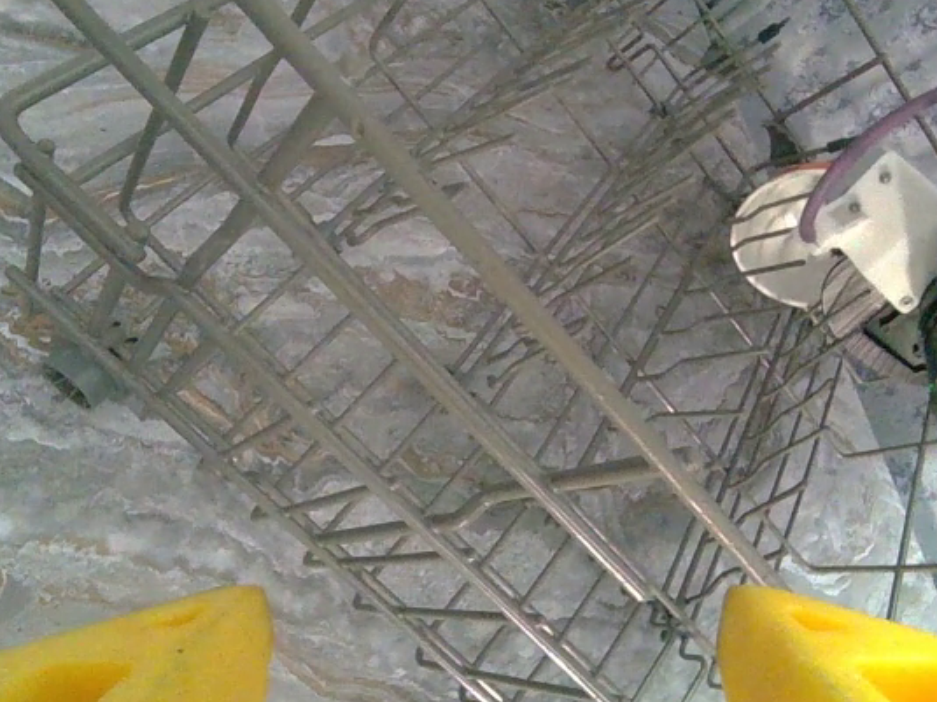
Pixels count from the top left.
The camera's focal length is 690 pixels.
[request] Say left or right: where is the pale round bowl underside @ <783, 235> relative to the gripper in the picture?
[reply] right
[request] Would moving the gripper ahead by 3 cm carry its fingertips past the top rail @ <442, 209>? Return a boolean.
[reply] False
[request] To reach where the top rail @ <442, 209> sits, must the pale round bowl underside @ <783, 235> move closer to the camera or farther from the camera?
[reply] closer
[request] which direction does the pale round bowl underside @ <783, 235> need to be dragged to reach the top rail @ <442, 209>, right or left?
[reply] left
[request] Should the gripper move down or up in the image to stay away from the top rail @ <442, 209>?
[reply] down
